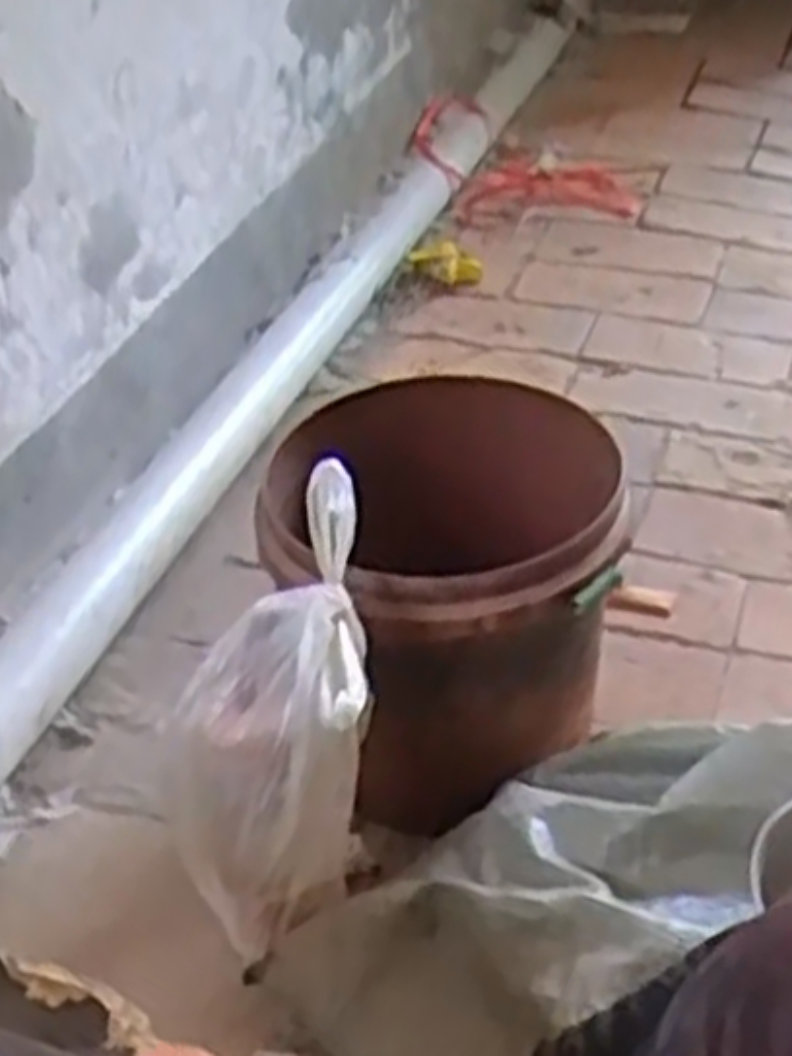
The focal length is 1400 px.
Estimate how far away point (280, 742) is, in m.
0.816
